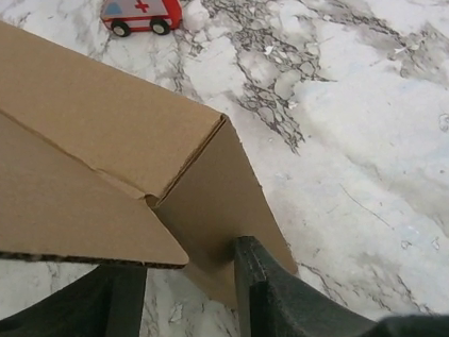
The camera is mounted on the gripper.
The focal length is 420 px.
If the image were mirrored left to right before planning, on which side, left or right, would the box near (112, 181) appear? right
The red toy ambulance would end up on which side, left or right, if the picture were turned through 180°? right
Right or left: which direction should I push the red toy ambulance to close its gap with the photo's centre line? right
